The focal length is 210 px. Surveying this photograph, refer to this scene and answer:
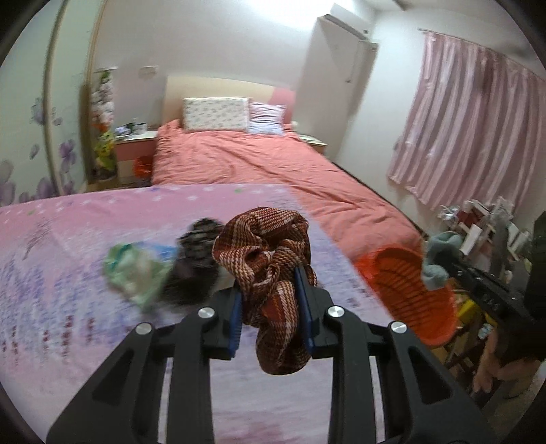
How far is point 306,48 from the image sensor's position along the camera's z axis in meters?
1.930

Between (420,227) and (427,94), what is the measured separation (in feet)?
5.633

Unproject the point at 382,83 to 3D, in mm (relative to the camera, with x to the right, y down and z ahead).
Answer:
(1600, -2011, 2224)

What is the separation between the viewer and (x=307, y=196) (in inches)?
45.86

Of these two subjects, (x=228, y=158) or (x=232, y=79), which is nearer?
(x=228, y=158)

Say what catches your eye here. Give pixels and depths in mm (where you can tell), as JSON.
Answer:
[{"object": "pink lavender-print cover", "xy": [68, 307]}, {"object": "light green cloth", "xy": [137, 270], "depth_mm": 225}, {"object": "basket", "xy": [410, 290], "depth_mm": 473}, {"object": "towel", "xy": [435, 276]}, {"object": "red-brown plaid cloth", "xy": [270, 246], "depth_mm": 115}, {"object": "black-and-white patterned cloth", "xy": [200, 236], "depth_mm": 263}]

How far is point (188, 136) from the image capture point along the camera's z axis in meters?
1.601

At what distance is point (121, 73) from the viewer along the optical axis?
4.182 feet

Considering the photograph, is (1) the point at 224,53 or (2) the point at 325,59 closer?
(1) the point at 224,53

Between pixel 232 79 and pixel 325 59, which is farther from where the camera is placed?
pixel 325 59

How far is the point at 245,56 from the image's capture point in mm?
1765

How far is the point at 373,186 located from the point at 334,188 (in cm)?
179.9

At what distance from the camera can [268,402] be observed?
160mm

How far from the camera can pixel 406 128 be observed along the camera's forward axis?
204.2 centimetres

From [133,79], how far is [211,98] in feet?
2.948

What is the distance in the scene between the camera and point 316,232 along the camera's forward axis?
43.2 centimetres

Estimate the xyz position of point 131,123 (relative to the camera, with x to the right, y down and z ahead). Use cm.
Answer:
(-142.6, -100.0, 160.5)

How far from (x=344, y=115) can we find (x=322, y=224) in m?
2.674
